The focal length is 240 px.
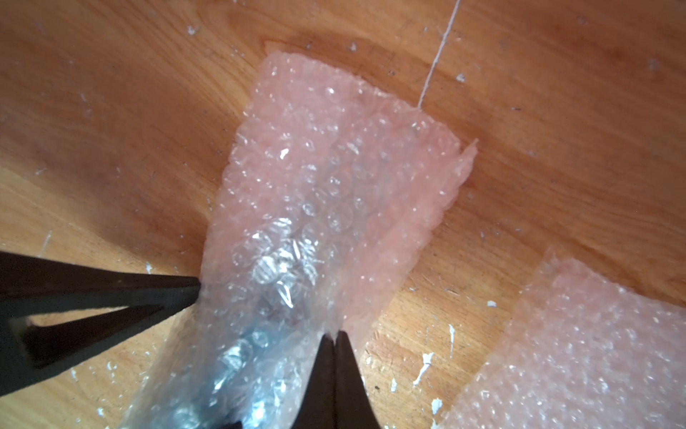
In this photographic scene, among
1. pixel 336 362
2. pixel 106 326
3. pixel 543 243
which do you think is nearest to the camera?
pixel 336 362

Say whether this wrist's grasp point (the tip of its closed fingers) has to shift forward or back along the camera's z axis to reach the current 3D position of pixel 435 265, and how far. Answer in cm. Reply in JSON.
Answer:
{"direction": "forward", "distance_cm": 3.7}

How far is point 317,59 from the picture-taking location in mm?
124

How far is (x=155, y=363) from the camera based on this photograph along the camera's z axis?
0.502ft

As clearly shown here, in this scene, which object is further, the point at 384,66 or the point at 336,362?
the point at 384,66

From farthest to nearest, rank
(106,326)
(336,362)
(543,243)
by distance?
1. (543,243)
2. (106,326)
3. (336,362)

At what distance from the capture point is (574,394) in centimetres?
13.2

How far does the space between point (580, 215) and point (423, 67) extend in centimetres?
10.6

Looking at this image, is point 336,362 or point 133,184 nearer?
point 336,362

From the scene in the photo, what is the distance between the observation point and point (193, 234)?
0.143m

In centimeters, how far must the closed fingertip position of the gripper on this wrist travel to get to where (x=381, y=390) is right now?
7.6

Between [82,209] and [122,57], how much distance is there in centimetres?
8.9

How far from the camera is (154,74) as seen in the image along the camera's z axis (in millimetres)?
133

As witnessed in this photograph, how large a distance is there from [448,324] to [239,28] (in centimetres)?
18.8

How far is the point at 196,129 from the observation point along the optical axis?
135mm

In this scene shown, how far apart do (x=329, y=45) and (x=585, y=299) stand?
0.181 meters

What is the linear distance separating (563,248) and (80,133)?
277 millimetres

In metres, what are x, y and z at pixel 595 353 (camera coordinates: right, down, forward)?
(0.139, 0.072, 0.128)

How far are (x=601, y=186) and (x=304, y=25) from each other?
16.8cm

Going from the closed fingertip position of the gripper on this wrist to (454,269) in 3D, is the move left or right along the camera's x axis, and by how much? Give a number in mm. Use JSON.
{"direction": "right", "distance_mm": 64}

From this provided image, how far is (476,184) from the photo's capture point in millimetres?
125

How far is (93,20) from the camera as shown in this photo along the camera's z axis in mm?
132

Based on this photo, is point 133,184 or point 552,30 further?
point 133,184

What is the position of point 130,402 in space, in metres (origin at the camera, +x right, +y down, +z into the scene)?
(-0.140, 0.123, 0.163)

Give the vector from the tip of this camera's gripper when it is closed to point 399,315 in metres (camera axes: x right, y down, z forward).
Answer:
(0.036, 0.006, 0.042)

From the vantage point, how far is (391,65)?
0.122 metres

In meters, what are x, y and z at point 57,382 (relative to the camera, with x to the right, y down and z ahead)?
(-0.193, 0.112, 0.166)
